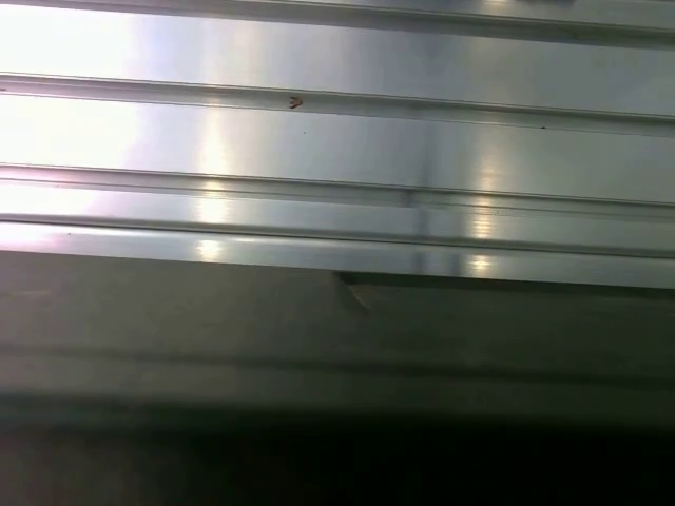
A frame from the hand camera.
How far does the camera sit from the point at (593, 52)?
The point at (593, 52) sits about 0.187 meters away.
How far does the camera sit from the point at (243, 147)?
The point at (243, 147) sits about 0.193 meters away.
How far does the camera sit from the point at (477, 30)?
The point at (477, 30) sits about 0.187 meters away.
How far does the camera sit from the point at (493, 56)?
The point at (493, 56) sits about 0.187 meters away.
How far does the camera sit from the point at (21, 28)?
The point at (21, 28) sits about 0.182 meters away.
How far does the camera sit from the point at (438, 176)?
The point at (438, 176) sits about 0.201 meters away.
